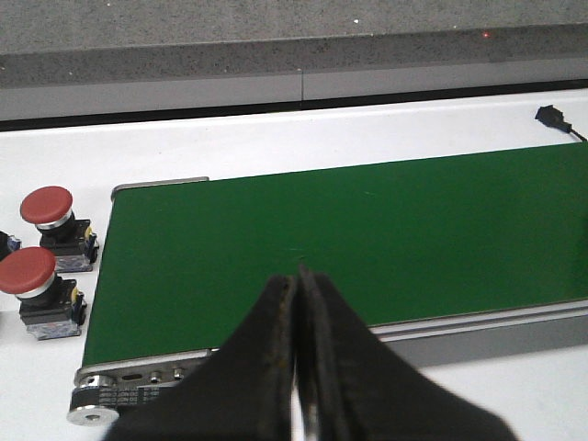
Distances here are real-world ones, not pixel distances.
* **straight-line distance the spot at (516, 303) to the spot at (440, 363):** 7.7 cm
* **depth at the spot at (572, 245):** 32.7 cm
* **Euclidean distance the spot at (84, 209) to the spot at (445, 68):** 43.7 cm
* **camera-to-spot at (445, 68) distance:** 55.0 cm
* **closer to viewer the spot at (411, 83) vs the spot at (322, 413):** The spot at (322, 413)
* **the spot at (440, 363) z distance from camera:** 33.7 cm
* **the spot at (84, 209) range from camera:** 44.7 cm
